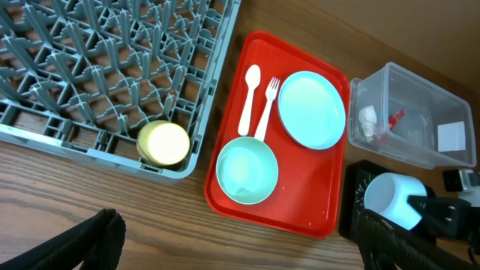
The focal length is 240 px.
1. Given the gripper's current pointing direction, how far ahead of the fingertips is the rack @ (112,67), in cm? Round it. Number only.
35
2. Give the straight-line distance between the red tray @ (301,217) and the tool tip. (in cm) Round it. Number only.
45
3. Determine the left-right offset of the rack @ (112,67) from the fingertips. (in cm) Round it.
22 left
